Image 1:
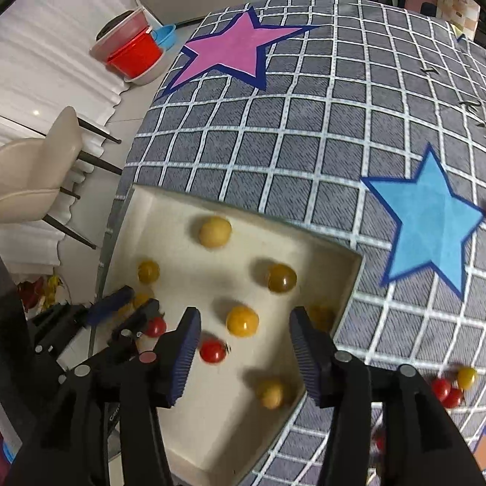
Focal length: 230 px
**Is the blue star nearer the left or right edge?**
Right.

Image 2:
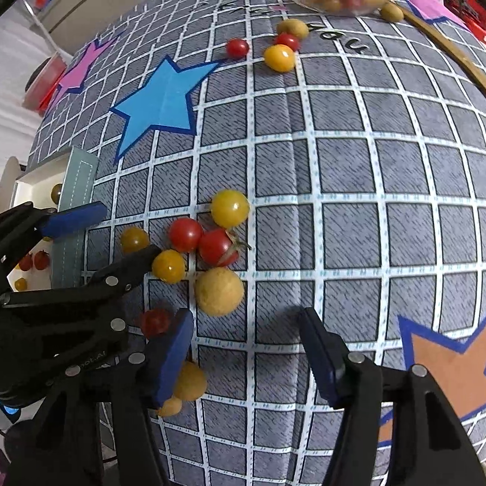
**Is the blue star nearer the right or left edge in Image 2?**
Left.

